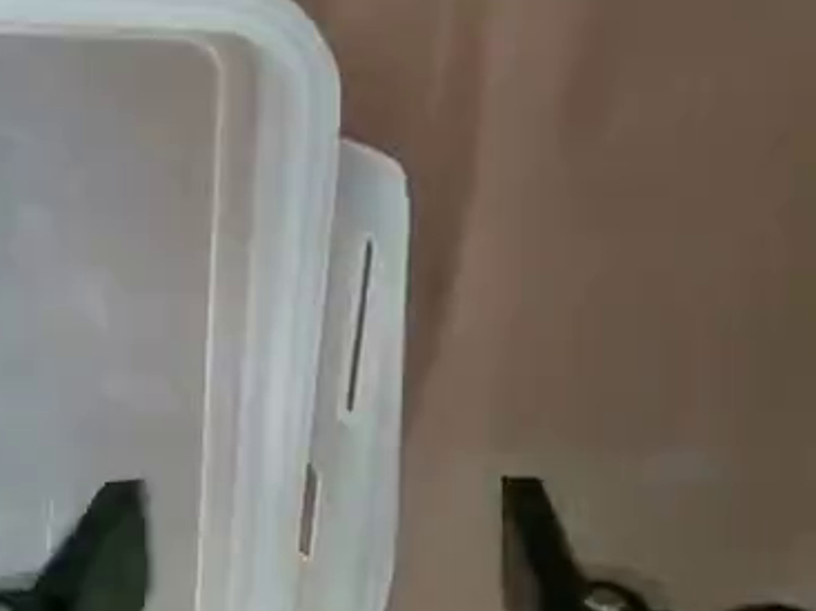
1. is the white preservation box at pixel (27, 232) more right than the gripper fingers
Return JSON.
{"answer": false}
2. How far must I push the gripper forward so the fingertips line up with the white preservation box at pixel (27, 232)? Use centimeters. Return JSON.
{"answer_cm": 8.1}
